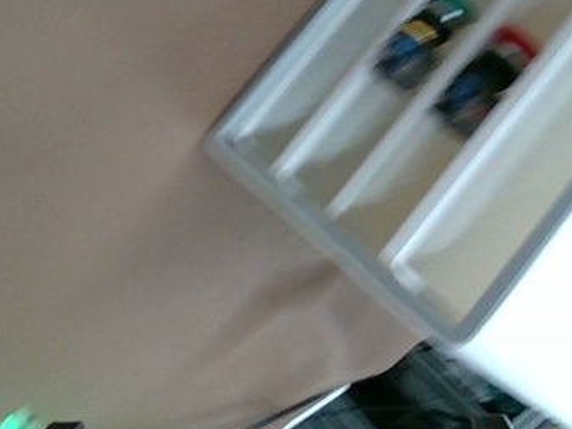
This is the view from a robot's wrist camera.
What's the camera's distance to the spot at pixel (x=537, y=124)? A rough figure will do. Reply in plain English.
The spot at pixel (x=537, y=124) has a depth from the camera of 15 in.

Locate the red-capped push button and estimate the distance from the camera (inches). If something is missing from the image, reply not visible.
(x=484, y=77), 16 in

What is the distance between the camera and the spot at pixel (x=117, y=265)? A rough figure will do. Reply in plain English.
Seen from the camera, the spot at pixel (x=117, y=265) lies at a depth of 22 in.

